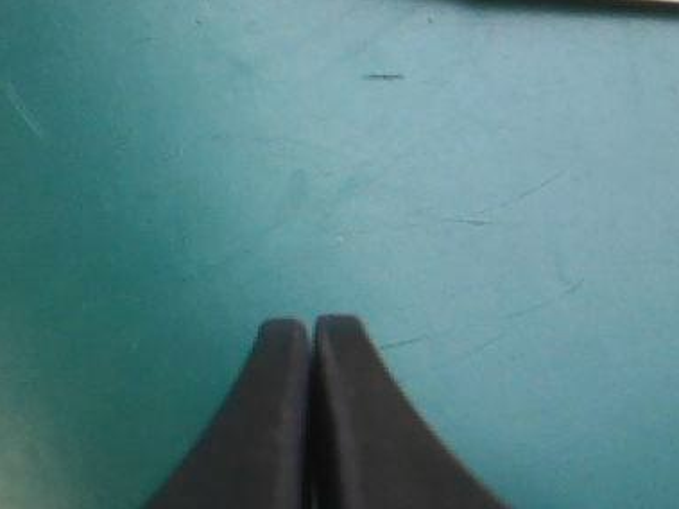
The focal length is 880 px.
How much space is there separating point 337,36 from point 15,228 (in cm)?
9.0

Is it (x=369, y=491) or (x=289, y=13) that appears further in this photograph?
(x=289, y=13)

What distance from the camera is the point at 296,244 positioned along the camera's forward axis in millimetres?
209

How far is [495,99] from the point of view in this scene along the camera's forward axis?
8.50 inches

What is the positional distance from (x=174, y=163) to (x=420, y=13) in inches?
2.82

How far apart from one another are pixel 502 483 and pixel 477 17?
110 mm

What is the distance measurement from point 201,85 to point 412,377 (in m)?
0.09

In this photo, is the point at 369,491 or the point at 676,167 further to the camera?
the point at 676,167

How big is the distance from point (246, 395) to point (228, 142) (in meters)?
0.12

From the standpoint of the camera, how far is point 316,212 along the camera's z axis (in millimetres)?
210

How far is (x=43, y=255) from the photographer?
8.06 inches

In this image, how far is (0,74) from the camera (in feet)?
0.69

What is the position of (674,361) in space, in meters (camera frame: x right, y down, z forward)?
(0.076, 0.024, 0.211)

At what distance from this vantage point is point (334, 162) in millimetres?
211

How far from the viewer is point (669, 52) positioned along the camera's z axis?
8.67 inches

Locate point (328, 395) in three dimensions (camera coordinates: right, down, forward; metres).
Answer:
(-0.001, 0.015, 0.096)

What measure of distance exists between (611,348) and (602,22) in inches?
3.14

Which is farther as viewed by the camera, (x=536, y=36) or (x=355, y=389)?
(x=536, y=36)

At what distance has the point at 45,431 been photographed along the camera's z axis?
20.1 cm

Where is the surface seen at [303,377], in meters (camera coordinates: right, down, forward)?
(-0.004, 0.013, 0.100)

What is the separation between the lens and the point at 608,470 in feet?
0.68
